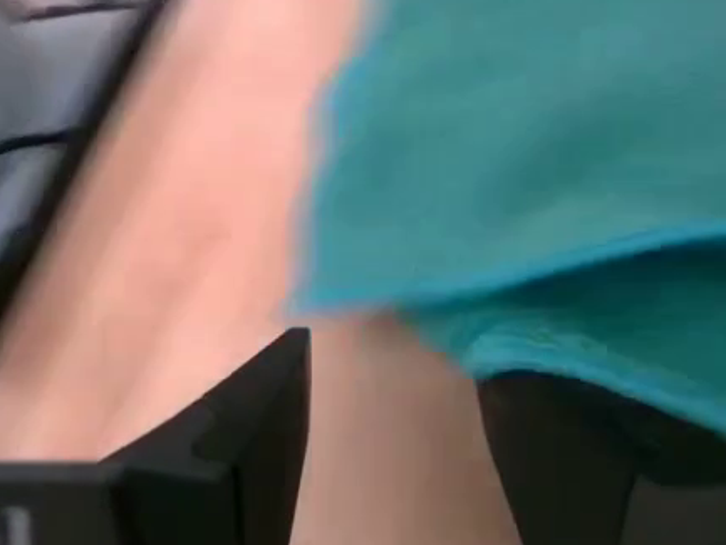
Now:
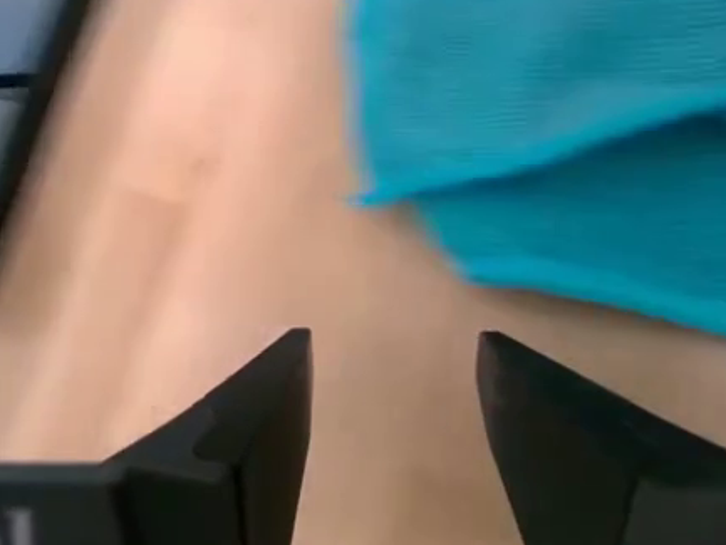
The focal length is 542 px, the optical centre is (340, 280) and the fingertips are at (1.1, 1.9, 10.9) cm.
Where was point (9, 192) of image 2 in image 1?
[30, 249]
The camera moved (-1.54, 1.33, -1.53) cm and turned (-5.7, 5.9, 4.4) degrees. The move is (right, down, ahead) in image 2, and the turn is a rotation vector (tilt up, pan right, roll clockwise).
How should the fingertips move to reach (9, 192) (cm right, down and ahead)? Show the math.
Match in image 1: (30, 249)
Lens distortion: small
Corrected for the turn = (30, 249) rotated by (5.7, -5.9, -4.4) degrees = (-56, 219)
Disparity in x = -56 - 9 = -65 px
Pixels from centre = -56 - 340 = -396 px
Depth = (focal length * move right - pixels from centre * move ahead) / disparity = (542 * (-1.54) - (-396) * (-1.53)) / (-65) = (-834.68 - 605.88) / (-65) = -1440.56 / (-65) = 22.2 cm
Right of the camera = (x - centre x) * depth / focal length = (9 - 340) * 22.2 / 542 = -13.6 cm
Down from the camera = (y - centre y) * depth / focal length = (192 - 280) * 22.2 / 542 = -3.6 cm
Offset = (right, down, depth) - fingertips = (-13.6, -3.6, 22.2) - (1.1, 1.9, 10.9) = (-14.7, -5.5, 11.3) cm
Is that point where the fingertips would close? no
